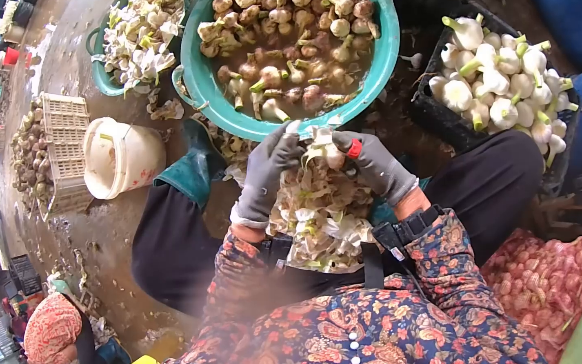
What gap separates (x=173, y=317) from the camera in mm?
920

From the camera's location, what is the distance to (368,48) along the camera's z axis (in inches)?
21.19

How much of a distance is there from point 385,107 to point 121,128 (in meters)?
0.757

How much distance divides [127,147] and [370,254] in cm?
69.3

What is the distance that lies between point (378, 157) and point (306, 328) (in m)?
0.239

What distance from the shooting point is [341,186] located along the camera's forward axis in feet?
1.992

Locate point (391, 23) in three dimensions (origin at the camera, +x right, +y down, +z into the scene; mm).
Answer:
(219, -347, 436)

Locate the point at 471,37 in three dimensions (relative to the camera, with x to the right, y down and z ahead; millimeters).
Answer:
(365, -291, 346)

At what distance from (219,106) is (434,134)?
0.575 meters

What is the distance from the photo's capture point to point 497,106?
352 mm

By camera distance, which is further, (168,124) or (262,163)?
(168,124)

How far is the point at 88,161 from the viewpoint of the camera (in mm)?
654

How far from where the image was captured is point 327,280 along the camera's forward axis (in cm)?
43.5

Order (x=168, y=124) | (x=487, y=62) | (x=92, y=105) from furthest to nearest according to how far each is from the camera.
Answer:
(x=92, y=105)
(x=168, y=124)
(x=487, y=62)

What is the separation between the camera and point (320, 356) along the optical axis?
18.6cm

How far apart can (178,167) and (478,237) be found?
0.633m

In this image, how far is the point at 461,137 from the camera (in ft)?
1.612

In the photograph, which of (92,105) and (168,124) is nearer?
(168,124)

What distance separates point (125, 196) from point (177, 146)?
362 mm

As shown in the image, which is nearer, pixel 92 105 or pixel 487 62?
pixel 487 62

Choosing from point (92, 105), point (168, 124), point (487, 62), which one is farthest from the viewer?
point (92, 105)

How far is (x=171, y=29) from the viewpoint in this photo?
54.4 centimetres

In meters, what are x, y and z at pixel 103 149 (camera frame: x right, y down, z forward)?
(-0.663, -0.106, 0.692)
